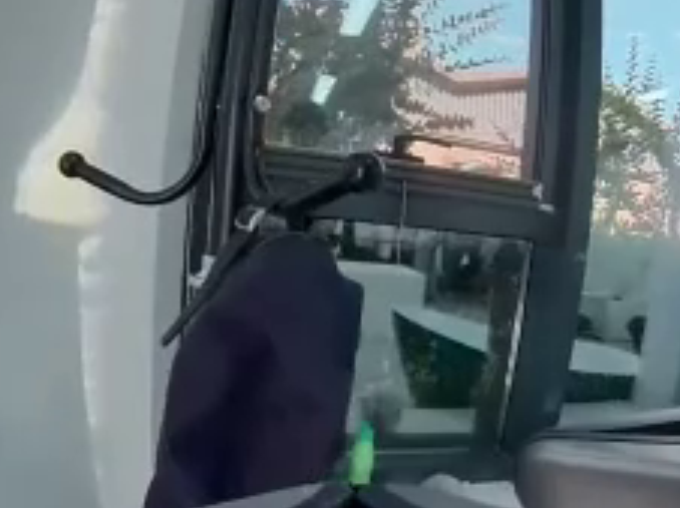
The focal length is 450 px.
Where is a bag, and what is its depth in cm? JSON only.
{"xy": [257, 383], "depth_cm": 21.9}
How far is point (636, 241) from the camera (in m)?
1.06
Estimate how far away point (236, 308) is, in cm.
21.7
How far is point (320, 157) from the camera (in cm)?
84.0
